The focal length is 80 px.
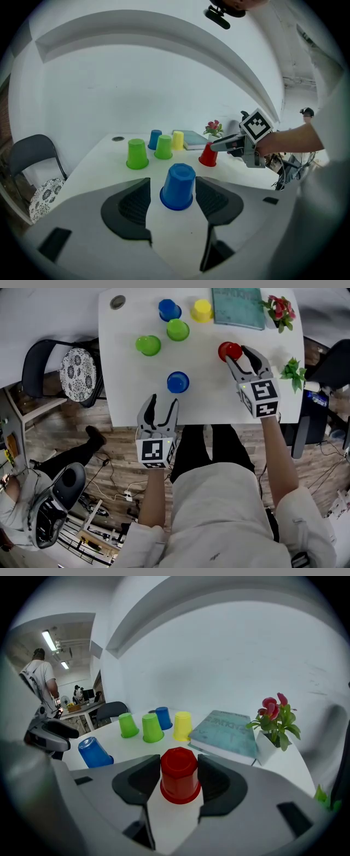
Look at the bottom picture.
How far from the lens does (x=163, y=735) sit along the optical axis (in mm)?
274

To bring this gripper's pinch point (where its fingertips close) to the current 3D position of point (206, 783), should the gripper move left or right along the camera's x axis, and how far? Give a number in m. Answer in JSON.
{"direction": "right", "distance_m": 0.042}

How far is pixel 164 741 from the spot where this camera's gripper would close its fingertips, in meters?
0.152

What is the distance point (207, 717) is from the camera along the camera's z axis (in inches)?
12.29

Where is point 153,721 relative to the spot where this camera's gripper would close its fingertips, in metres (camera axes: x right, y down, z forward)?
(-0.063, -0.034, 0.129)

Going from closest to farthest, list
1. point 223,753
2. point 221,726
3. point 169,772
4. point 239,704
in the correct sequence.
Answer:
point 169,772, point 223,753, point 221,726, point 239,704

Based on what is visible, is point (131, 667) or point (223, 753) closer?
point (223, 753)

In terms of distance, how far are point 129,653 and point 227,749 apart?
101.0 cm

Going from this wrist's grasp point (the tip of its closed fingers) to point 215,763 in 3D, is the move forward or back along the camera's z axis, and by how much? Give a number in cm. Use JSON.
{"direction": "back", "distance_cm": 3.1}

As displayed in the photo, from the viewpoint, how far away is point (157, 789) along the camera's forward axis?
4.80 inches

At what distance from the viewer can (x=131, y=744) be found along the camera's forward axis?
0.241 m

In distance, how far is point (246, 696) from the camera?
28.4 centimetres

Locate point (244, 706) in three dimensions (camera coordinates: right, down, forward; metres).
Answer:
(0.290, -0.038, 0.300)

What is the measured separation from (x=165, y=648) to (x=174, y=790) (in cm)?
61.0

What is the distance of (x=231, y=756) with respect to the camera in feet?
0.501

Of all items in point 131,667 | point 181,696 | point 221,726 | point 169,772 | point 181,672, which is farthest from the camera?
point 131,667

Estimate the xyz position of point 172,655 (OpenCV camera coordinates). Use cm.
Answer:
(-3.2, -34.2, 41.5)

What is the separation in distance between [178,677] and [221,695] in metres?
0.243

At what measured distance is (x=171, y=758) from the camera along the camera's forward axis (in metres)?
0.105

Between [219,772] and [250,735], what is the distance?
202 mm

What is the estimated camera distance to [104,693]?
98.8 cm

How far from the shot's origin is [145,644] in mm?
491

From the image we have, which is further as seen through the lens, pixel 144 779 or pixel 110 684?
pixel 110 684

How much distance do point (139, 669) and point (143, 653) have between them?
0.449ft

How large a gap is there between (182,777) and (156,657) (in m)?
0.626

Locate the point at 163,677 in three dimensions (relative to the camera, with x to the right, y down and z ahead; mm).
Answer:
(-93, -245, 506)
